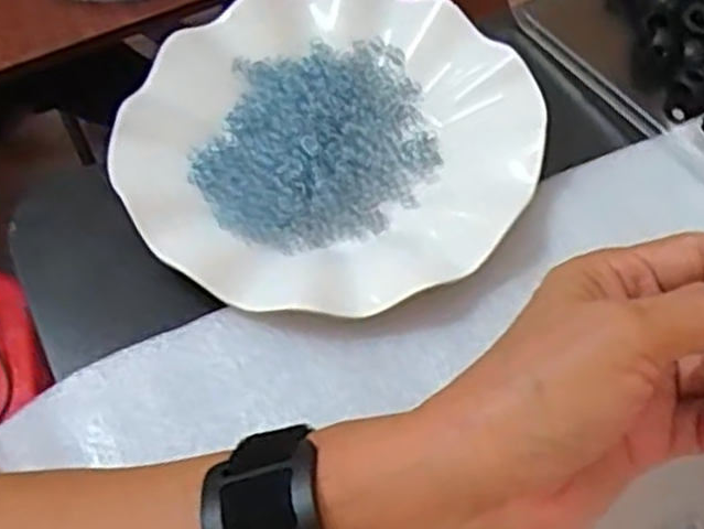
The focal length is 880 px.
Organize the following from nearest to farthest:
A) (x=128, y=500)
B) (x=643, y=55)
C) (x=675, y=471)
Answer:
1. (x=128, y=500)
2. (x=675, y=471)
3. (x=643, y=55)

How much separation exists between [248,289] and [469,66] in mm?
154

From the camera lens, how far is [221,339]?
0.355 metres

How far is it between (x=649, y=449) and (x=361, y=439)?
10.5cm

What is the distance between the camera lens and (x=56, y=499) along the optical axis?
0.293 meters

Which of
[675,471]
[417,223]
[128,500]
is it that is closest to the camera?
[128,500]

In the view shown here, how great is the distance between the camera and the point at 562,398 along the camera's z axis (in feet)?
0.809

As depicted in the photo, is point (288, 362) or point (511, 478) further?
point (288, 362)

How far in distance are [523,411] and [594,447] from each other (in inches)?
0.93

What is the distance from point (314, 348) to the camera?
35.2 centimetres

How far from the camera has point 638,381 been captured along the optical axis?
24.8cm

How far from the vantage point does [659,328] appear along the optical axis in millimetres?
252

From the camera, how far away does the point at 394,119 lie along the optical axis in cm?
41.4

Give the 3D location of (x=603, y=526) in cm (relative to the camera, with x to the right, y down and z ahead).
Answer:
(8.9, 9.3, 31.1)

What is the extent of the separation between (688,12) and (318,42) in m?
0.181

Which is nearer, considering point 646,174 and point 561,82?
point 646,174

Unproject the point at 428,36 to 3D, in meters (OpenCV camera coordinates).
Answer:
(0.038, -0.114, 0.436)

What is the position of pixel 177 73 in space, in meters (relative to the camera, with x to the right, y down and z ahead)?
(-0.083, -0.092, 0.424)

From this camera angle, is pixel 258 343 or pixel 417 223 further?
pixel 417 223

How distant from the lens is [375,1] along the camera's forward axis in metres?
0.441

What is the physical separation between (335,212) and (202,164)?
6.5 cm

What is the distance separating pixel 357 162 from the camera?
0.397 meters

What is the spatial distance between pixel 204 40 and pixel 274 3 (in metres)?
0.041
